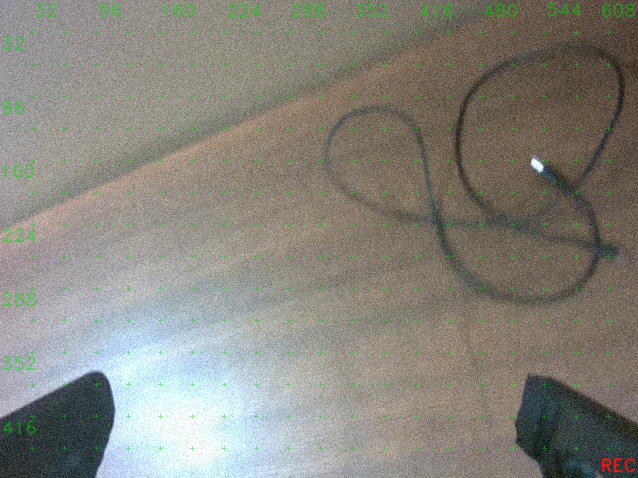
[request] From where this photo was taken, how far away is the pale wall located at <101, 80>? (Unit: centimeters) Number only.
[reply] 44.3
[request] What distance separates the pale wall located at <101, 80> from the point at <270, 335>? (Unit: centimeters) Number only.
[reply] 31.3
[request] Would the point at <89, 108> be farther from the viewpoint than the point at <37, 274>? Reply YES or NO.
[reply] NO.
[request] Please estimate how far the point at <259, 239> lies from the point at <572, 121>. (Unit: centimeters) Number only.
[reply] 31.4
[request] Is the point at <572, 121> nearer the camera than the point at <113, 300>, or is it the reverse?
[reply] point at <572, 121>
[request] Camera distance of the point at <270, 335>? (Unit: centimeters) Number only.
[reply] 40.6
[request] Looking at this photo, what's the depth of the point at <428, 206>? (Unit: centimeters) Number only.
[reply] 39.8
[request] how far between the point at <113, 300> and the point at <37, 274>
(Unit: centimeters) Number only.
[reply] 13.9
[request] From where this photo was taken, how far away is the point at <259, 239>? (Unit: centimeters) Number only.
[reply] 44.8
